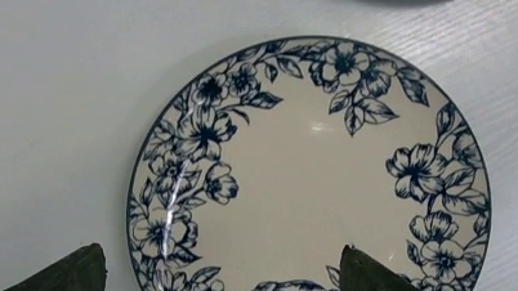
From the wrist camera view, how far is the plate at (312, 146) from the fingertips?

roughly 17.6 centimetres

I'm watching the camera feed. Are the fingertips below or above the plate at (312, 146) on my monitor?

below

